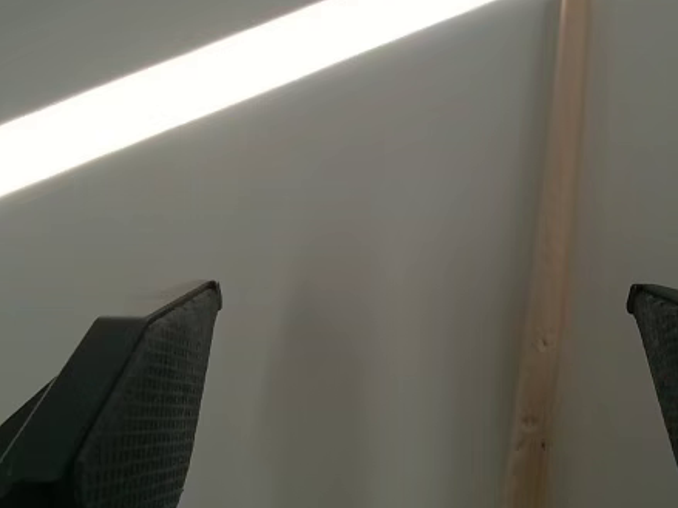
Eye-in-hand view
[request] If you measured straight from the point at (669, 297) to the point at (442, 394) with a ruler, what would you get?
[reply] 0.052 m
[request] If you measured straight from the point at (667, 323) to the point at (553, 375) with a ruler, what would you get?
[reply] 0.034 m
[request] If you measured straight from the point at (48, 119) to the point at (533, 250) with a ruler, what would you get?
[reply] 0.158 m
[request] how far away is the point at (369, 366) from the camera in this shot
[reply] 0.133 m
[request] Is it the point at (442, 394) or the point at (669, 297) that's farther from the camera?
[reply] the point at (442, 394)
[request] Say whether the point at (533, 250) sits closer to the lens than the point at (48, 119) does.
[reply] yes
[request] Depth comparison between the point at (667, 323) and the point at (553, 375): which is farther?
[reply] the point at (553, 375)
